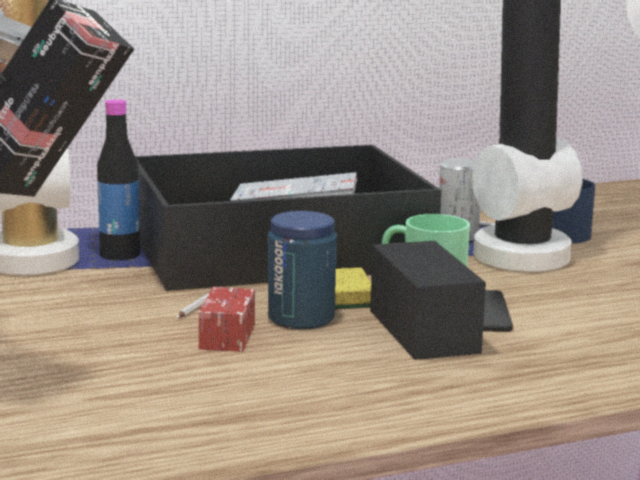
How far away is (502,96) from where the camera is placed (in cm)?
184.7

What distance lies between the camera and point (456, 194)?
77.37 inches

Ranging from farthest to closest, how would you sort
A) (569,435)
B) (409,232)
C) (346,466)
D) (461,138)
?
(461,138), (409,232), (569,435), (346,466)

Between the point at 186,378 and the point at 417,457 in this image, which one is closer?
the point at 417,457

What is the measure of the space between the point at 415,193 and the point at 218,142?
0.71 metres

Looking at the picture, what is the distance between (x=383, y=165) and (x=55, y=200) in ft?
1.75

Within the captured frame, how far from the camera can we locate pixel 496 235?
190.5 centimetres

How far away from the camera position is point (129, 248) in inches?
73.95

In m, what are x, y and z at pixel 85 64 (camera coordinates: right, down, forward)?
(-0.246, -0.184, 1.343)

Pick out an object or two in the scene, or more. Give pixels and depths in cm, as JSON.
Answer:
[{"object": "sponge", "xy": [352, 289], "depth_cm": 169.8}, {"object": "box", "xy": [427, 299], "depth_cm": 151.6}]

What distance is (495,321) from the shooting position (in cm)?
164.3

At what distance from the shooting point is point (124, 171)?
6.042ft

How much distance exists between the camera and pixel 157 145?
238.8cm

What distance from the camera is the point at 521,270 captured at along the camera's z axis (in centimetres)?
185.4

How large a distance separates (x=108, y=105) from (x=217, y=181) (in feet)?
0.89

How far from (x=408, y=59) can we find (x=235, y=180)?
2.099ft

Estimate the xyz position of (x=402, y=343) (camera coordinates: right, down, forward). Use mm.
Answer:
(101, 127, 1572)

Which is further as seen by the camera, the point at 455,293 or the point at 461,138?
the point at 461,138
